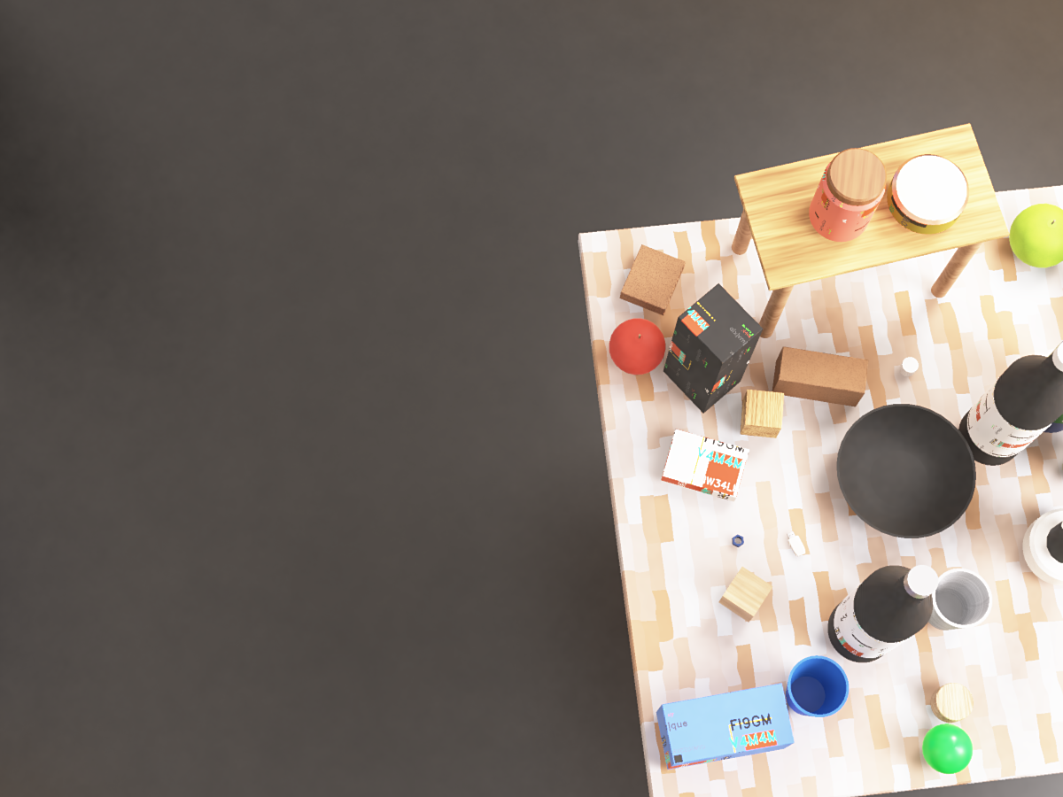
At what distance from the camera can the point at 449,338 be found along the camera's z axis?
2.638m

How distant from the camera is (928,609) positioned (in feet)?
5.497

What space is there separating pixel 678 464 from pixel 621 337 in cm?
16.3

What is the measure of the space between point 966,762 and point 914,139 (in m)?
0.696

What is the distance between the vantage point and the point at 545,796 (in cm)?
242.5

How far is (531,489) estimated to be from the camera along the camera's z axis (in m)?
2.564

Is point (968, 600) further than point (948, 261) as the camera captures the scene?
No

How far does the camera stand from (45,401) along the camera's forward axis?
2600mm

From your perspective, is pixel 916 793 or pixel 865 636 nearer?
pixel 865 636

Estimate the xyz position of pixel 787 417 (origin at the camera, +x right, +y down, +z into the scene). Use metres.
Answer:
(0.306, 0.023, 1.946)

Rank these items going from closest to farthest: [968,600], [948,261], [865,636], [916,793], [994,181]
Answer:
[865,636] → [968,600] → [948,261] → [916,793] → [994,181]

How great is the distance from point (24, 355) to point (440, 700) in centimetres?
87.4

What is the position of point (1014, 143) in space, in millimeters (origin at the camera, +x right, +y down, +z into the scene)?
(816, -432, 2750)

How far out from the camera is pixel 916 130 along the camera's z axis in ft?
9.041

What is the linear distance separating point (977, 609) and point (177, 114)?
160.4 centimetres

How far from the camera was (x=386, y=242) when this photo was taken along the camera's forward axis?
2.687 meters

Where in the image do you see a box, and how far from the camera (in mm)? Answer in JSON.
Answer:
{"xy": [705, 465], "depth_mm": 1905}

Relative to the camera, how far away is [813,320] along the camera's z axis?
1.984 meters
